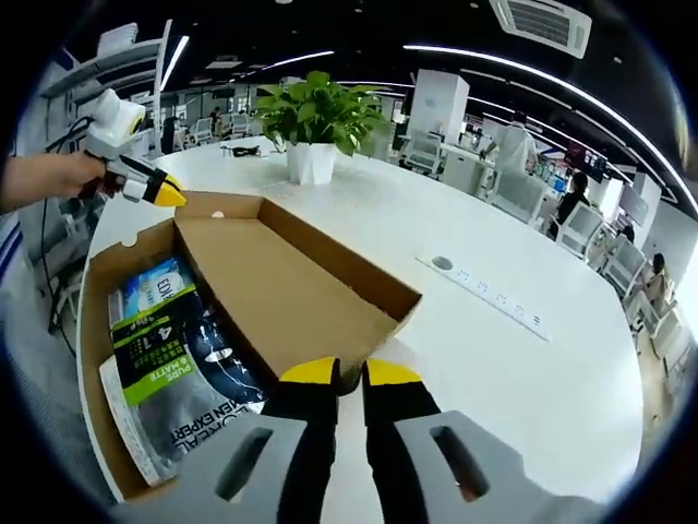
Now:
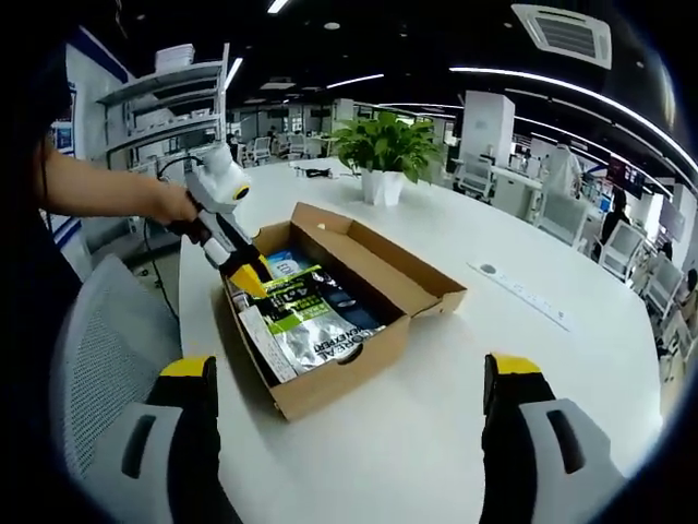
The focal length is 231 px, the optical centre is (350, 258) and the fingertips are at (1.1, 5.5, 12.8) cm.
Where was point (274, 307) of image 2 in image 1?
[130, 360]
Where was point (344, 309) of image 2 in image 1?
[212, 367]
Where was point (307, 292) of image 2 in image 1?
[170, 333]
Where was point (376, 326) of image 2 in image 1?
[259, 399]
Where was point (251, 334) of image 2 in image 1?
[110, 402]
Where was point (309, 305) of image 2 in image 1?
[167, 358]
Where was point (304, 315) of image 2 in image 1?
[160, 378]
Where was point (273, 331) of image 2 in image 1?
[127, 401]
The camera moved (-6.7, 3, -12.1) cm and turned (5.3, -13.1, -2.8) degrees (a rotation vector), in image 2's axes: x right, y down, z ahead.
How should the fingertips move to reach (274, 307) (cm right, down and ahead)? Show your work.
Match in image 1: (130, 360)
Lens distortion: too large to triangulate
Depth ~ 26.5 cm
Right of the camera ~ -9.2 cm
Down from the camera ~ 5.9 cm
From the fingertips = (right, down, depth) - fingertips = (-9.2, 5.9, 26.5) - (1.1, 5.5, 12.8) = (-10.3, 0.4, 13.7) cm
Between the fingers? no
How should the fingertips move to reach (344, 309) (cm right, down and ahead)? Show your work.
Match in image 1: (212, 367)
Lens distortion: too large to triangulate
Depth ~ 27.1 cm
Right of the camera = (x - centre x) * depth / focal length = (344 - 350) * 27.1 / 231 = -0.7 cm
Down from the camera = (y - centre y) * depth / focal length = (309 - 258) * 27.1 / 231 = 6.0 cm
From the fingertips = (right, down, depth) - fingertips = (-0.7, 6.0, 27.1) - (1.1, 5.5, 12.8) = (-1.8, 0.5, 14.3) cm
Between the fingers? no
